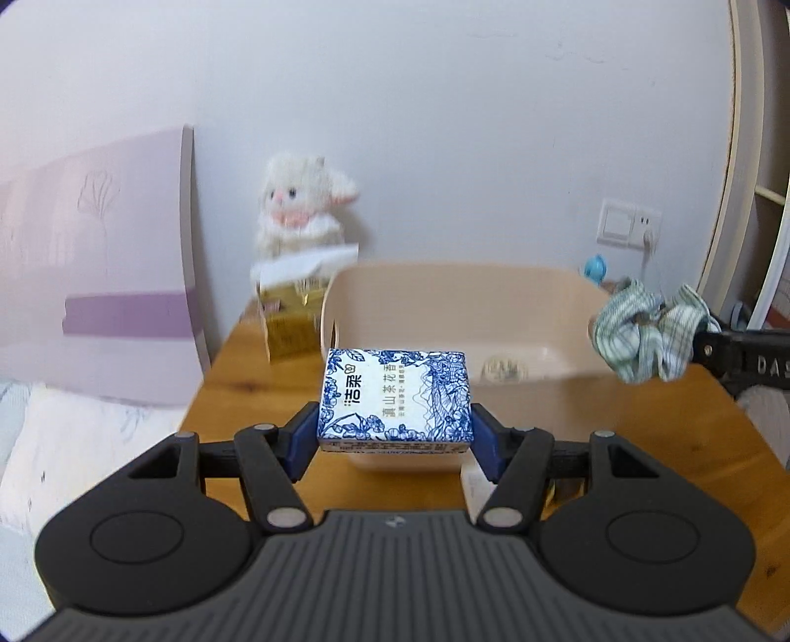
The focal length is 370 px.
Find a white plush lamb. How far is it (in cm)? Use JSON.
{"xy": [300, 190], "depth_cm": 49.7}
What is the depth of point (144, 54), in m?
0.420
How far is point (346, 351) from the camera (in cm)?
15.6
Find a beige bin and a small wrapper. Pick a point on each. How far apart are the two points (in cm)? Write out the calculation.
Beige bin: pixel (528, 315), depth ≈ 44.1 cm
Small wrapper: pixel (396, 402), depth ≈ 14.0 cm
Gap across the image ≈ 17.0 cm
Depth gap = 44.1 - 14.0 = 30.1 cm
Distance = √(gap across the image² + depth gap²) = √(17.0² + 30.1²) = 34.6 cm
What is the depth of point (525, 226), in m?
0.650
